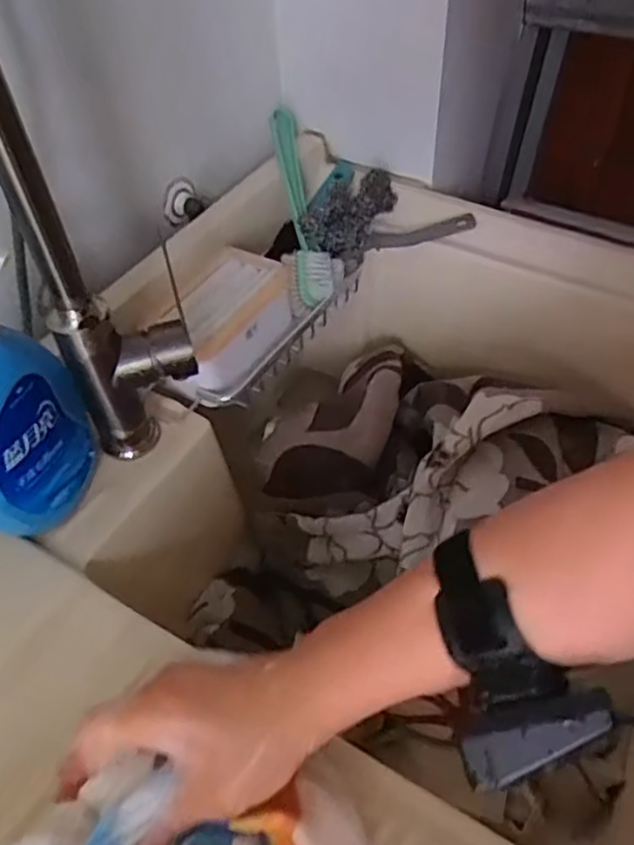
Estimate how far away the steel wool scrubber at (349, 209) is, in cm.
65.0
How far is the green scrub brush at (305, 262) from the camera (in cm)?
64.9
